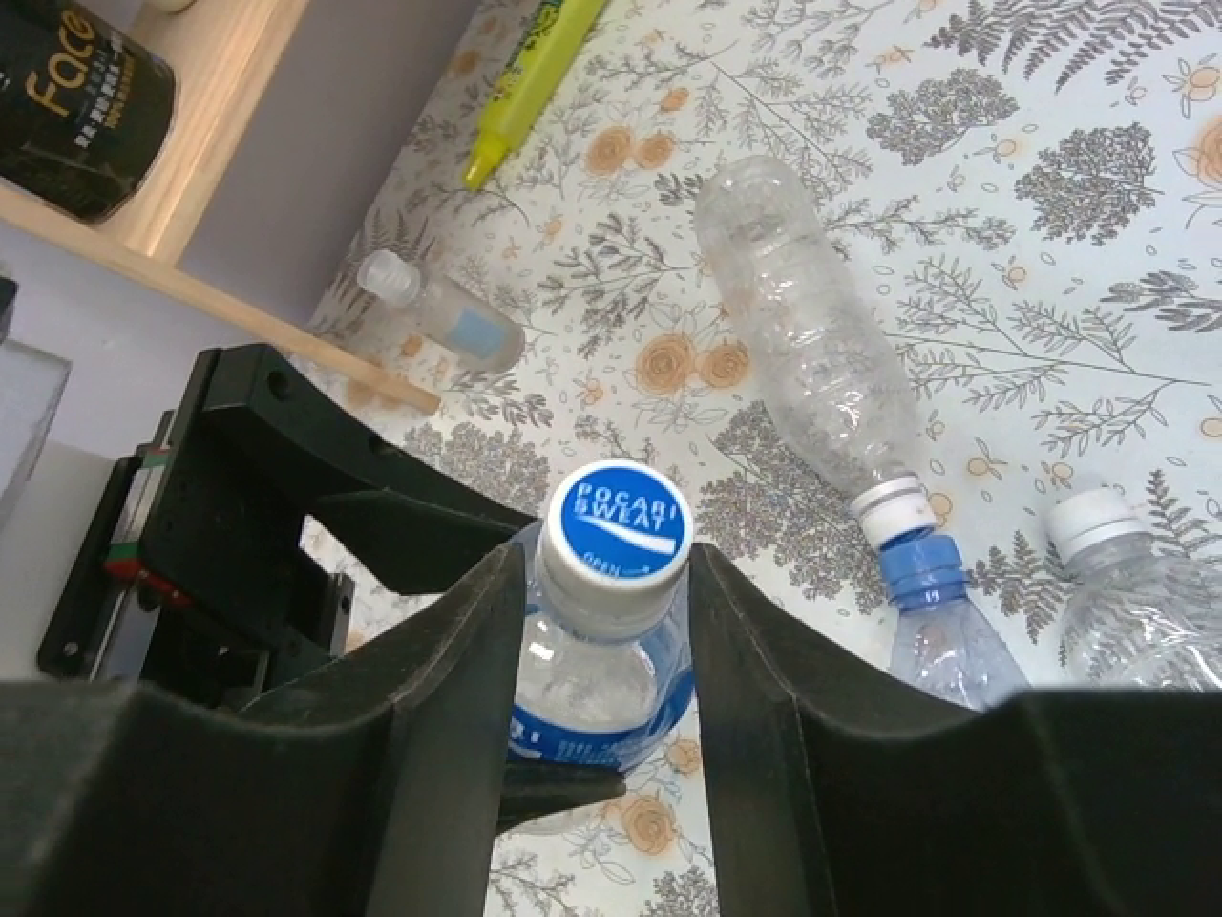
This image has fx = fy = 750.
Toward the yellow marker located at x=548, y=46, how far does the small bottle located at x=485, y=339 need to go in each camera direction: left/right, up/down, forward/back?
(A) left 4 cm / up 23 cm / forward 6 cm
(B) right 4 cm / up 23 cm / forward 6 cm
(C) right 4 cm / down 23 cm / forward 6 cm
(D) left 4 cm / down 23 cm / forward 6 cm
B
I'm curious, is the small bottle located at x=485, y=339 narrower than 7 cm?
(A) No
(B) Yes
B
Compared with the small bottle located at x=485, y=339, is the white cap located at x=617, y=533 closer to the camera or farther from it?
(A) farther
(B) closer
B
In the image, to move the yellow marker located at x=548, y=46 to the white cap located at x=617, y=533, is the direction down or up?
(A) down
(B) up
A
